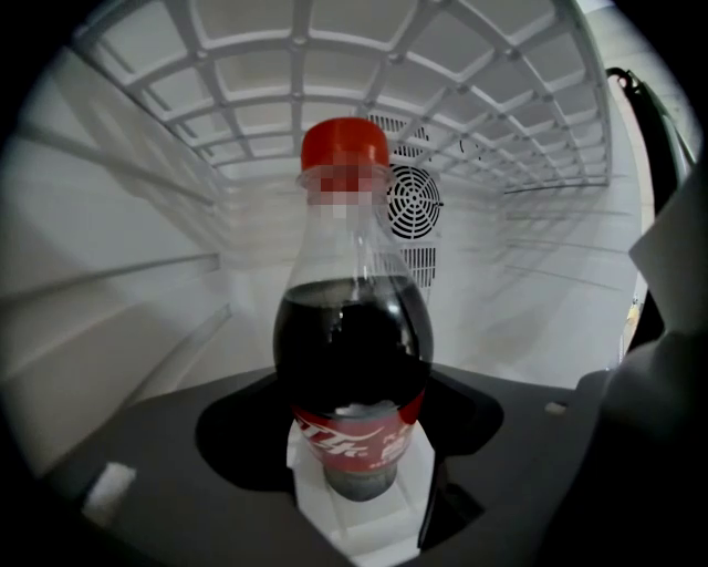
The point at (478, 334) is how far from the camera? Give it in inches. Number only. 9.5
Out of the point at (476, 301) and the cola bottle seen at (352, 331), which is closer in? cola bottle seen at (352, 331)
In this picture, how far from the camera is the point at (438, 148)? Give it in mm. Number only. 151
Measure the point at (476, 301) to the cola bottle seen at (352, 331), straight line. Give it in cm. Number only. 24.1
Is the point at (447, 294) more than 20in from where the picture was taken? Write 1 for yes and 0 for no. 0
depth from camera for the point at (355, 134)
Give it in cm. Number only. 7.0
